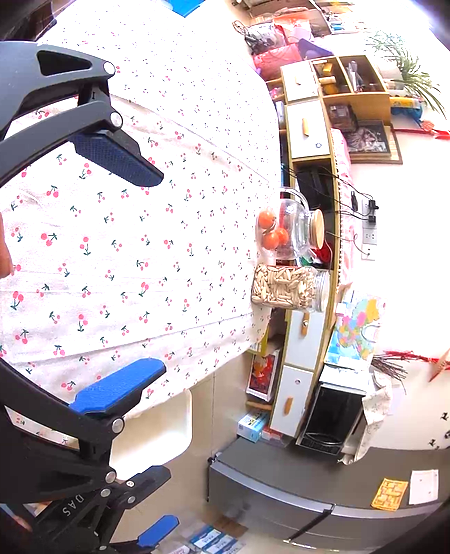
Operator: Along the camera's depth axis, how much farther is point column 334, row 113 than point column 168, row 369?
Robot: approximately 50.9 cm
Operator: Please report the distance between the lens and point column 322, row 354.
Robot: approximately 89.1 cm
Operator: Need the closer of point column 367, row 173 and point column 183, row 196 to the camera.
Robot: point column 183, row 196
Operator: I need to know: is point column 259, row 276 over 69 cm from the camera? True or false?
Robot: false
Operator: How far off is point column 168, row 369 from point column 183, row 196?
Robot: approximately 25.2 cm
